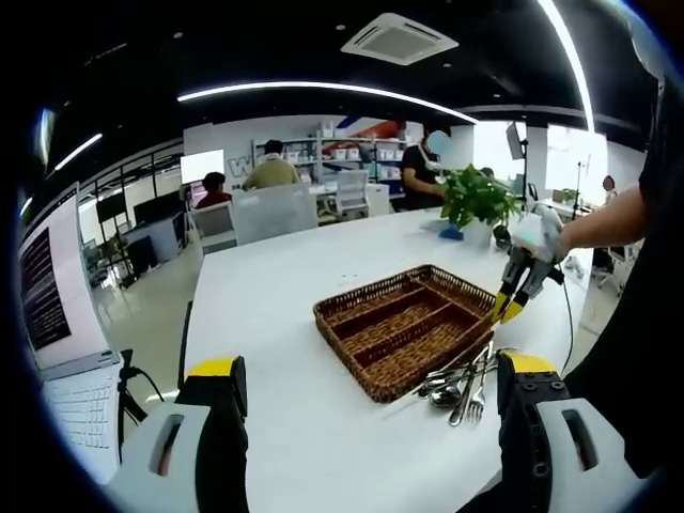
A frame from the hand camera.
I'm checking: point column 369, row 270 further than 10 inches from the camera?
yes
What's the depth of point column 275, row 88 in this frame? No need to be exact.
135 inches
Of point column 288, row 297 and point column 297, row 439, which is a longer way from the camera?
point column 288, row 297
